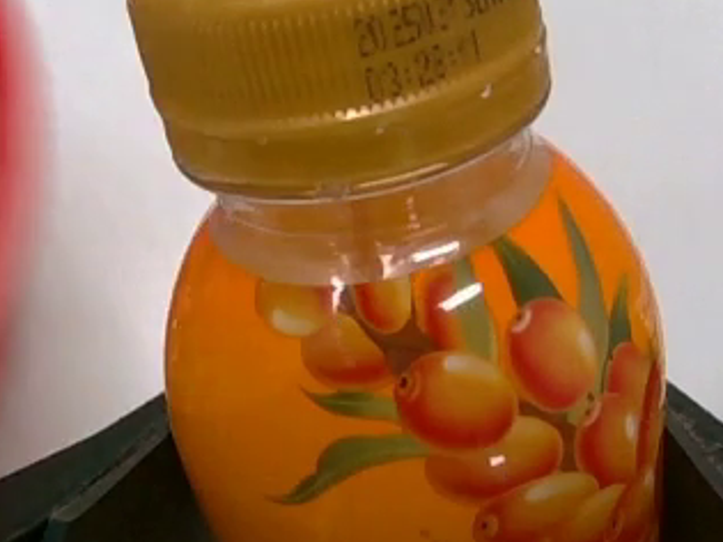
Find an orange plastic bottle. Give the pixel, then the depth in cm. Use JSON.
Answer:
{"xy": [416, 398], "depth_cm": 8.2}

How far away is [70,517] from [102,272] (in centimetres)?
36.6

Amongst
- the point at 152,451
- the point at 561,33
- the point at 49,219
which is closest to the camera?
the point at 152,451

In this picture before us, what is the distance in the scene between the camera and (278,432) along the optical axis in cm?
8.7

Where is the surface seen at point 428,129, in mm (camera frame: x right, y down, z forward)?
(6, -12, 78)

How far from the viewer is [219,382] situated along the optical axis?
9.1cm

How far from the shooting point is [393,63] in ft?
0.246

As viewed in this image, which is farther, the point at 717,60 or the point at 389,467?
the point at 717,60

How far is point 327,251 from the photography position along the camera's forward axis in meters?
0.084

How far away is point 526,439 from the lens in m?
0.084

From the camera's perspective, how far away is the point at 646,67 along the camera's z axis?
1.742ft

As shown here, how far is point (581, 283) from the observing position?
3.47 inches

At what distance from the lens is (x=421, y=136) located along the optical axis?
0.078 metres

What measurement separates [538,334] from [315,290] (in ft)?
0.070

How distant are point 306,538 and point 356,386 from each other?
1.8 cm

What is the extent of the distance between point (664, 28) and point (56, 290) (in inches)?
14.88

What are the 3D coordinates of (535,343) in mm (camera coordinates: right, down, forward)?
(17, 7, 84)

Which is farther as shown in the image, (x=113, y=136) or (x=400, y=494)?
(x=113, y=136)
